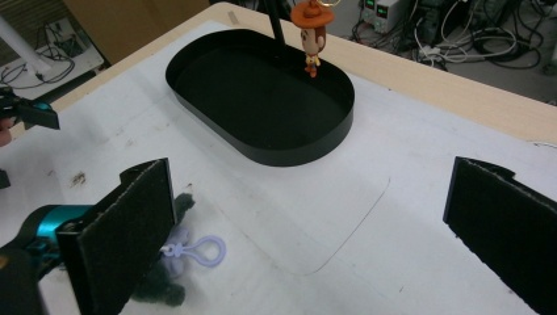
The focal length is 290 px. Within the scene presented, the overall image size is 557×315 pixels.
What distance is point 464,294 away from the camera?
204 millimetres

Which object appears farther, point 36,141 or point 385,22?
point 385,22

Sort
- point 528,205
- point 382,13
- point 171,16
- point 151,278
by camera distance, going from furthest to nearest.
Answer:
point 171,16 → point 382,13 → point 151,278 → point 528,205

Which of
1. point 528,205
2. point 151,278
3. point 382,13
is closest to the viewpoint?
point 528,205

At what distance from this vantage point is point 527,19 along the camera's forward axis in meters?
1.301

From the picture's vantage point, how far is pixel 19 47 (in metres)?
1.639

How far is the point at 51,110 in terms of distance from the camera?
338 mm

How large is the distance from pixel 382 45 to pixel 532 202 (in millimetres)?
1525

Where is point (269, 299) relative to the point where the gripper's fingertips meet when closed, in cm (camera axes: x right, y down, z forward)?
(-1.5, 10.8, 11.5)

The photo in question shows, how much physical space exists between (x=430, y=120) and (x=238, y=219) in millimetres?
227

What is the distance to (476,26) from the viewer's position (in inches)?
52.19

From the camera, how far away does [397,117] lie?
12.41 inches

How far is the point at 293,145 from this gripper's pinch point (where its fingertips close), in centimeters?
20.5

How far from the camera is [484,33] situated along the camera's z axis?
1293mm

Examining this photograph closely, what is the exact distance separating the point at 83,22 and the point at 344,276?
1827 mm

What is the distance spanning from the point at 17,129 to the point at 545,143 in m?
0.732

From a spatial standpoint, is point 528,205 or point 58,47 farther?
point 58,47

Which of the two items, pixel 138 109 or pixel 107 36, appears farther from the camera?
pixel 107 36

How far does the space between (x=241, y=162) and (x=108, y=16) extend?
166.5 centimetres

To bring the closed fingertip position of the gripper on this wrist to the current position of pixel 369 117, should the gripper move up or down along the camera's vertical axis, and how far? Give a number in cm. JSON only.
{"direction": "up", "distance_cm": 5.1}

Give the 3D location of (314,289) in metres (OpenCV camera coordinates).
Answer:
(0.029, 0.105, 0.225)

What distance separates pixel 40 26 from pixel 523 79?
266.0 cm

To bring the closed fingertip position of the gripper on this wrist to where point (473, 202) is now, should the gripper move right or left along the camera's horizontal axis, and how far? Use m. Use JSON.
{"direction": "right", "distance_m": 0.048}

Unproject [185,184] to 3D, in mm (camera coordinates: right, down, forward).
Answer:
(-102, 30, 315)

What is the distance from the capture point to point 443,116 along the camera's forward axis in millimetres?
305

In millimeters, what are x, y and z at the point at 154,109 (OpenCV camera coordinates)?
(-179, -69, 411)

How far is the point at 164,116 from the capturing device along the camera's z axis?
397 mm
